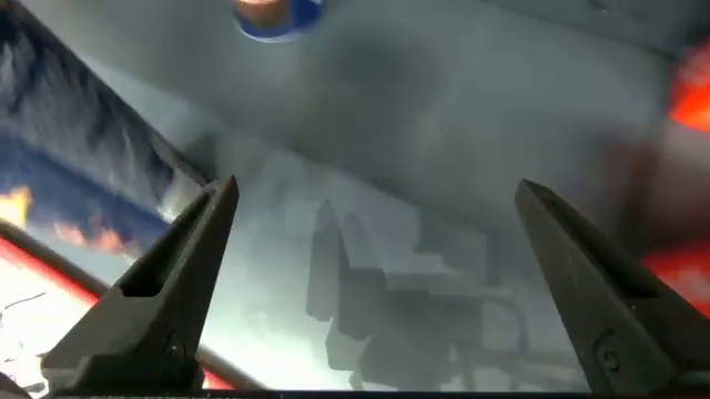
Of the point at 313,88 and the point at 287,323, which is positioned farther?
the point at 313,88

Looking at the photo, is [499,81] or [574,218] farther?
[499,81]

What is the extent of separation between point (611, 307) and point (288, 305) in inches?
5.61

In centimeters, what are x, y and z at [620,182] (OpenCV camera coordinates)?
(14.9, -1.0, 19.8)

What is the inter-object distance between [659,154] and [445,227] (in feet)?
0.426

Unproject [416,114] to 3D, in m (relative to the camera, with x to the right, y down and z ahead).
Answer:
(0.040, -0.054, 0.225)

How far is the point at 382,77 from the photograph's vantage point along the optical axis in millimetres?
238

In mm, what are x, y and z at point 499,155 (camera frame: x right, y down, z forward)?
(86, -26, 209)

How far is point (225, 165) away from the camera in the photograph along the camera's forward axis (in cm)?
21.9

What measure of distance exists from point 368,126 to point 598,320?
0.168m

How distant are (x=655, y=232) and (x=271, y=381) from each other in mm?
214

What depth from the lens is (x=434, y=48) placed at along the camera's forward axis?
0.242 metres

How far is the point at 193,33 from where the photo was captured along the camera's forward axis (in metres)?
0.267

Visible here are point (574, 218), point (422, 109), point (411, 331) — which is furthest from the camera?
point (422, 109)

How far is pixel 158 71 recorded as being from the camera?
25.4cm

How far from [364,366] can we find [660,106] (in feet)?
0.756

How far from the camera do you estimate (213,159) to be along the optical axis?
0.729 feet

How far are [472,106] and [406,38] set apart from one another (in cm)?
6.9

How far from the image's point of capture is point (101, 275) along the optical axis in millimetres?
198

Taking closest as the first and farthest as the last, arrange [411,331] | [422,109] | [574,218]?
[574,218], [411,331], [422,109]

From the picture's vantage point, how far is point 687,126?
20.3 cm

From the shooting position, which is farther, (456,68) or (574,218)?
(456,68)

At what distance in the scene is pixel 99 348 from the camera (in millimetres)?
63
